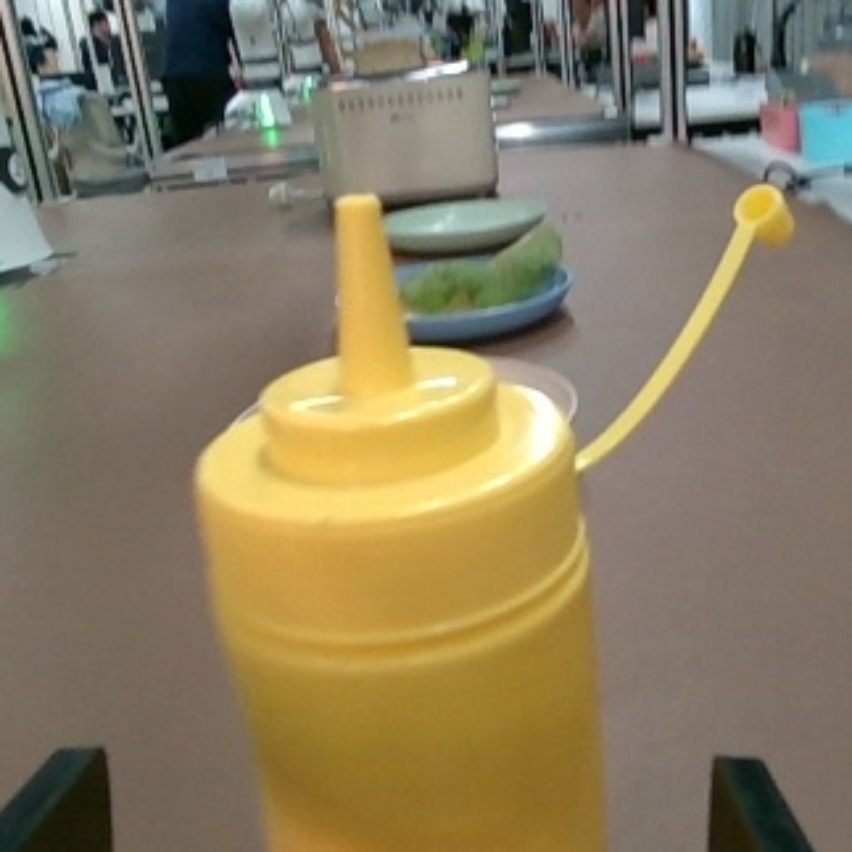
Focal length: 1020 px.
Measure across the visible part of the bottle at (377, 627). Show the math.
Real span ≈ 5.7 cm
Opposite edges: (224, 648), (590, 599)
Apparent span = √((590 - 224)² + (648 - 599)²) = 369 px
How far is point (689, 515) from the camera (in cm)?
48.8
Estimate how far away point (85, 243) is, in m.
1.384
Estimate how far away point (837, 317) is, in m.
0.758
